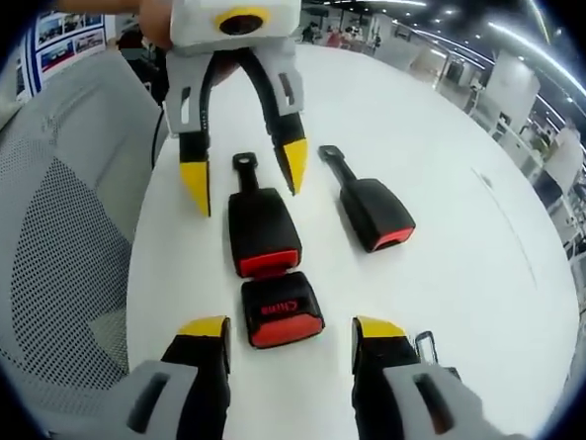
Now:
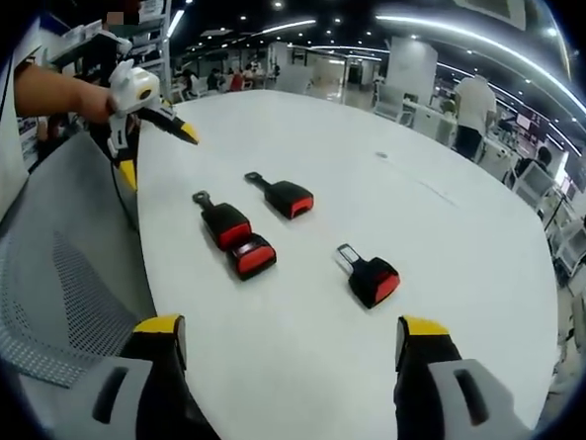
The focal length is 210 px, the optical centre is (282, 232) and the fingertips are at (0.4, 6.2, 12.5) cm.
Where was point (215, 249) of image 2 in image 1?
[231, 268]
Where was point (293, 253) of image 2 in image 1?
[352, 315]
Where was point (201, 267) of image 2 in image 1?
[202, 292]
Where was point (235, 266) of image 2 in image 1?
[249, 329]
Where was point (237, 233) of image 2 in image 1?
[272, 263]
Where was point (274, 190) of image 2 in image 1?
[358, 191]
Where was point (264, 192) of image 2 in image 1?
[342, 186]
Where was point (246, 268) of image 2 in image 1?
[265, 343]
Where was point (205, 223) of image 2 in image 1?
[227, 219]
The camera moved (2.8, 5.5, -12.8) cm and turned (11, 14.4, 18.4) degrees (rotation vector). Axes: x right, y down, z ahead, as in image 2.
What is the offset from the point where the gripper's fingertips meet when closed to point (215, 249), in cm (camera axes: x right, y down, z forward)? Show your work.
Same point in image 1: (231, 268)
Lens distortion: small
Corrected for the turn = (231, 268) rotated by (-11, -14.4, -18.4) degrees = (190, 343)
Disparity in y = 343 - 249 = 94 px
Pixels from centre = 343 - 232 = 111 px
Depth = (focal length * move down - pixels from centre * move ahead) / disparity = (210 * 5.5 - 111 * (-12.8)) / 94 = (1155 - (-1420.8)) / 94 = 2575.8 / 94 = 27.4 cm
Right of the camera ~ -9.0 cm
Down from the camera ~ 2.3 cm
Offset = (right, down, depth) - fingertips = (-9.0, 2.3, 27.4) - (0.4, 6.2, 12.5) = (-9.4, -3.9, 14.9) cm
Between the fingers? no
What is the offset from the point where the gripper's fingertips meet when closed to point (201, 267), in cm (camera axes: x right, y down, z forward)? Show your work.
Same point in image 1: (202, 292)
Lens distortion: small
Corrected for the turn = (202, 292) rotated by (-11, -14.4, -18.4) degrees = (160, 389)
Disparity in y = 389 - 267 = 122 px
Pixels from centre = 389 - 232 = 157 px
Depth = (focal length * move down - pixels from centre * move ahead) / disparity = (210 * 5.5 - 157 * (-12.8)) / 122 = (1155 - (-2009.6)) / 122 = 3164.6 / 122 = 25.9 cm
Right of the camera ~ -10.7 cm
Down from the camera ~ 4.6 cm
Offset = (right, down, depth) - fingertips = (-10.7, 4.6, 25.9) - (0.4, 6.2, 12.5) = (-11.1, -1.6, 13.4) cm
Between the fingers? no
